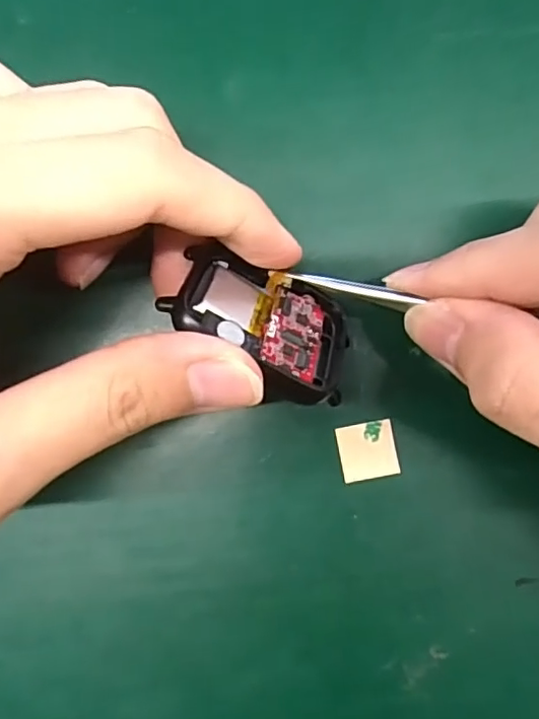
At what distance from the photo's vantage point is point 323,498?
0.535 ft

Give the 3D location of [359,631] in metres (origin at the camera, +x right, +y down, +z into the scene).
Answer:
(0.025, 0.075, 0.163)

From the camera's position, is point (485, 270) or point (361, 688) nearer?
point (485, 270)

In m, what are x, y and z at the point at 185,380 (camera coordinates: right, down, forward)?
(-0.018, 0.005, 0.126)

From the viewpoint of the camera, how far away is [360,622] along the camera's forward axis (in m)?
0.163

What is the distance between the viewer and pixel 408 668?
162 millimetres

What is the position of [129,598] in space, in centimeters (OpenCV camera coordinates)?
(-3.9, 6.7, 16.3)

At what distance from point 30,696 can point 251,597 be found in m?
0.067

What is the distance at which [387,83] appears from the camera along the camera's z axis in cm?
16.8

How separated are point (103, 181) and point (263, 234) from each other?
4.3 cm

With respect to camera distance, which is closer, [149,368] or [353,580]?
[149,368]

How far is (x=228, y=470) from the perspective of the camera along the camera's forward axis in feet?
0.531

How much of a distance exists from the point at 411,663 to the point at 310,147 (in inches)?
5.78

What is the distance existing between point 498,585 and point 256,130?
0.474ft

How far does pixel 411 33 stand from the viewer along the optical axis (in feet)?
0.551

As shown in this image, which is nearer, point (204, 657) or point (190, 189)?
point (190, 189)

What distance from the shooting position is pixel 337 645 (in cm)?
16.3

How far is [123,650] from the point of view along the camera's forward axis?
0.162m

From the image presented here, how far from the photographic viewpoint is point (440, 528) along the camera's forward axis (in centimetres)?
16.5

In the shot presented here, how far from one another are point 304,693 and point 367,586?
0.034 metres

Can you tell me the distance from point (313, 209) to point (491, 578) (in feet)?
0.375
